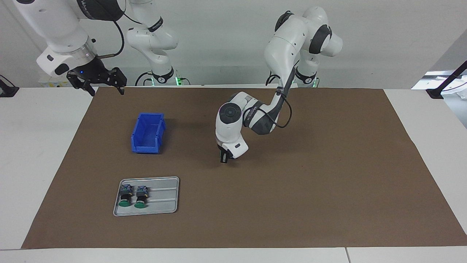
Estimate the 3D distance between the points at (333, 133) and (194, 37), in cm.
120.2
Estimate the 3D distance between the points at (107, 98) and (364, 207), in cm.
129.7
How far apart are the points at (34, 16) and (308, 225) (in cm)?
95.8
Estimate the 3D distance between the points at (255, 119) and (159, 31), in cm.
68.1
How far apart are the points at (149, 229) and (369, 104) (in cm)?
120.7
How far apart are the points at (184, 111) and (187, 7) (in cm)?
80.0
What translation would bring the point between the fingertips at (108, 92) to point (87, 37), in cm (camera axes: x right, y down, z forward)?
5.3, -10.2, -18.6
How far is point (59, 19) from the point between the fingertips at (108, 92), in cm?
29.1
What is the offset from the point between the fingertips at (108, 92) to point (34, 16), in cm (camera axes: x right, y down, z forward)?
1.9, -9.9, -29.0
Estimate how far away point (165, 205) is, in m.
0.861
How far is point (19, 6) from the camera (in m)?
0.426
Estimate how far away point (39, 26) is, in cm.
45.7
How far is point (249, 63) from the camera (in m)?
1.881
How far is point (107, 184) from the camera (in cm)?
90.8
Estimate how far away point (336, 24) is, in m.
1.624
